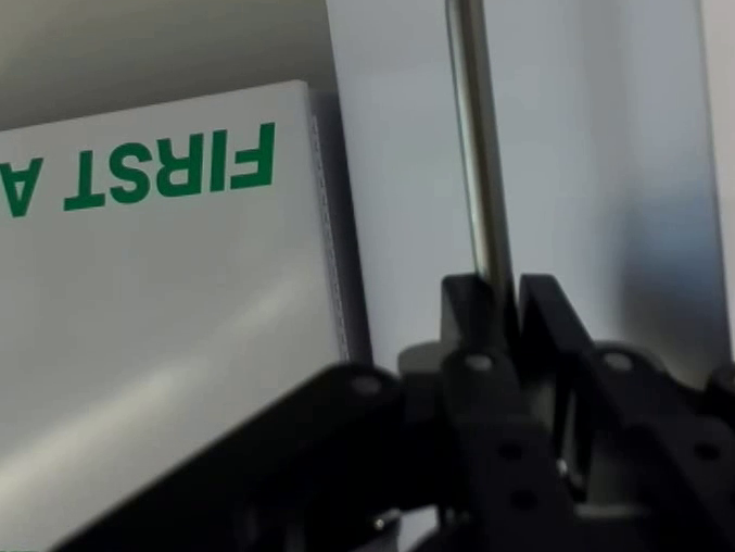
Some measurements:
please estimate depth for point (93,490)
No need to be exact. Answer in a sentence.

The distance from the camera to point (93,490) is 649 millimeters.

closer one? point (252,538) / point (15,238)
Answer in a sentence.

Point (252,538) and point (15,238) differ in depth, and the closer of them is point (252,538).

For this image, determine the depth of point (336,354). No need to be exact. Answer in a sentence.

From the viewpoint of this photo, point (336,354) is 577 millimeters away.

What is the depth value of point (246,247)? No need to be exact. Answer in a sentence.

The camera is separated from point (246,247) by 582 millimeters.

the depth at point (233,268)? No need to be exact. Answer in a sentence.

The camera is separated from point (233,268) by 588 millimeters.

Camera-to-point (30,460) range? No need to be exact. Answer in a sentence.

Along the camera's viewing axis, point (30,460) is 658 millimeters out.

